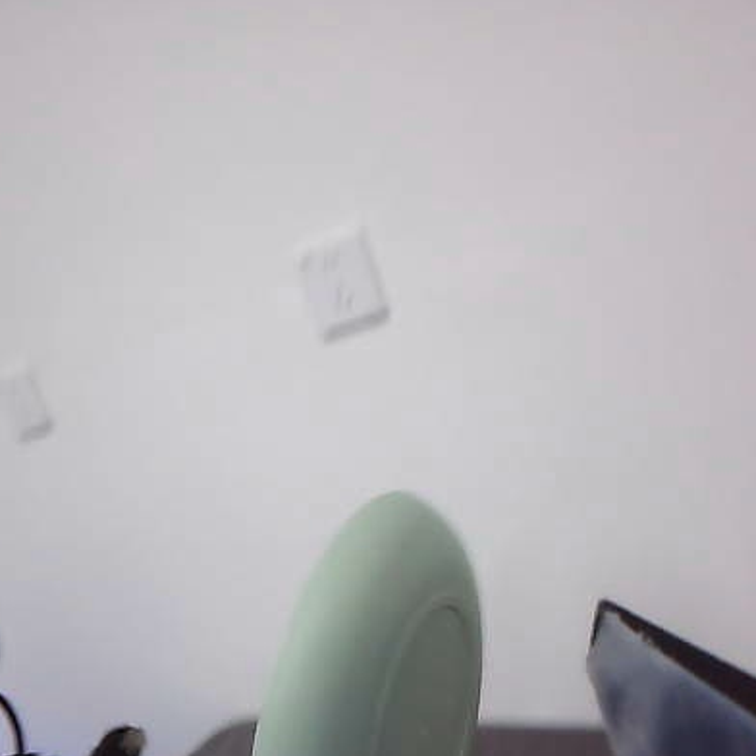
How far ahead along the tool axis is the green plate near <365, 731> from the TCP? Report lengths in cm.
13.9 centimetres

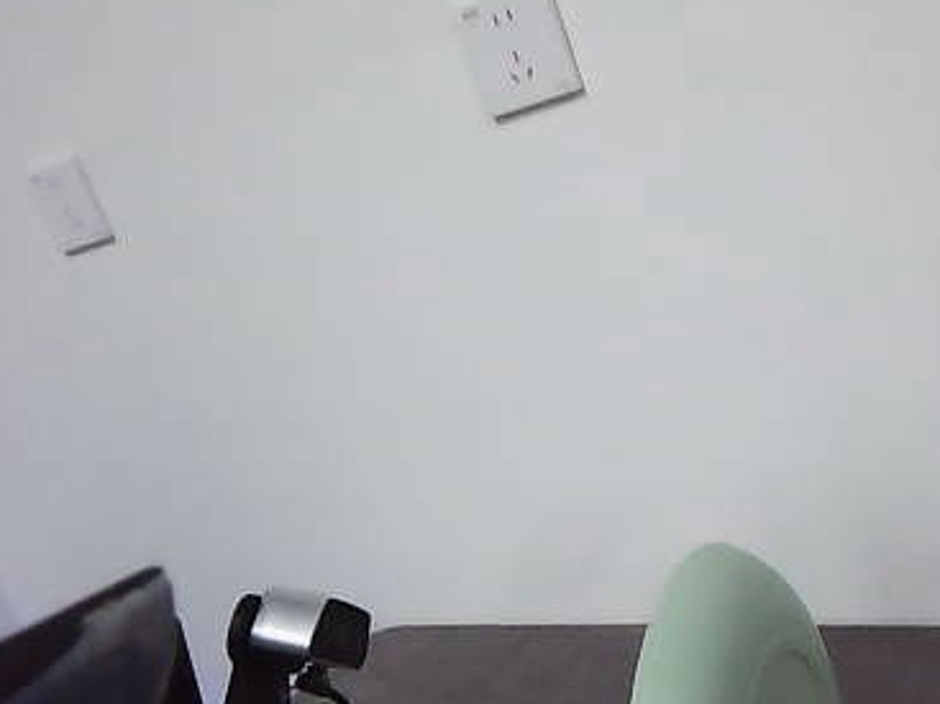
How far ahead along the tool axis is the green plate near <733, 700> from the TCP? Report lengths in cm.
24.5 centimetres

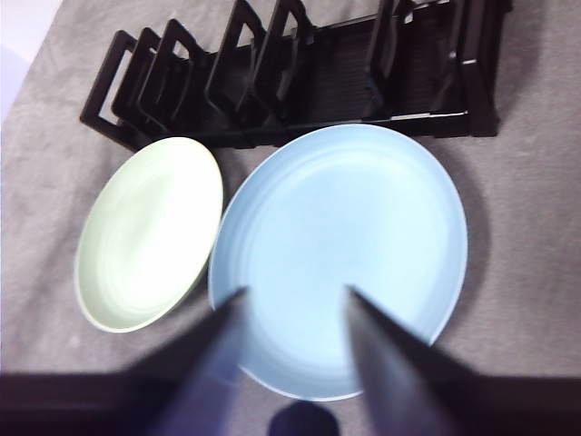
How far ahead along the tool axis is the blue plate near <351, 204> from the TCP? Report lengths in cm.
18.9 centimetres

